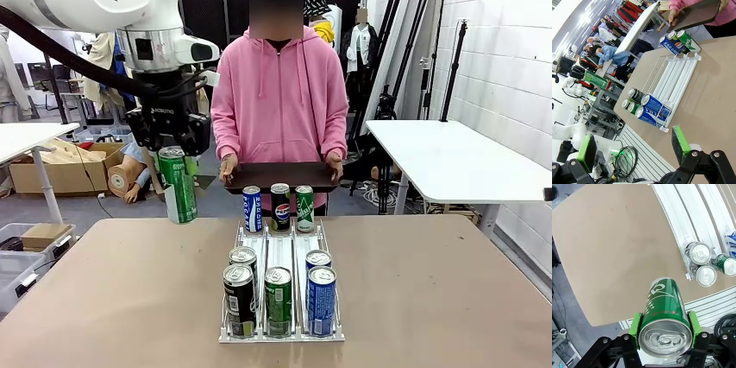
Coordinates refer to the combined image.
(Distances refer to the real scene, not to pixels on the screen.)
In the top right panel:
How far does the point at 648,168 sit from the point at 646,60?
2.618 feet

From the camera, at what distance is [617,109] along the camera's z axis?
1107mm

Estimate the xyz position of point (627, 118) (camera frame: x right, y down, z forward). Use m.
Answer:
(-0.107, 0.174, 0.898)

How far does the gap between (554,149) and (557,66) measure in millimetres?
3622

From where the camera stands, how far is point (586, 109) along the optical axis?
2.813 metres

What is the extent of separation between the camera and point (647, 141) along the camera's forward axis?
25.01 inches

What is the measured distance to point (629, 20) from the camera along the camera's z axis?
3905 mm

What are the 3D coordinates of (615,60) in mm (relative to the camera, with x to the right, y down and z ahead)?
(-594, -661, 2817)

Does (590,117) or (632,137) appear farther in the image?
(590,117)

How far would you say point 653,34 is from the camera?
12.970ft

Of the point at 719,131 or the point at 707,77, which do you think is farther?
the point at 707,77

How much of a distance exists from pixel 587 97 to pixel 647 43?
177.0cm

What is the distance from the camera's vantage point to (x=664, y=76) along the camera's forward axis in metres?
0.776

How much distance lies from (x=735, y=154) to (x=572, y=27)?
17.581 feet

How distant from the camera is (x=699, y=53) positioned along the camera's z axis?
63.3 centimetres

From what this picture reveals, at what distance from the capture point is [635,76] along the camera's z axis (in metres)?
1.133

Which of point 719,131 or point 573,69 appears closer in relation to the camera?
point 719,131
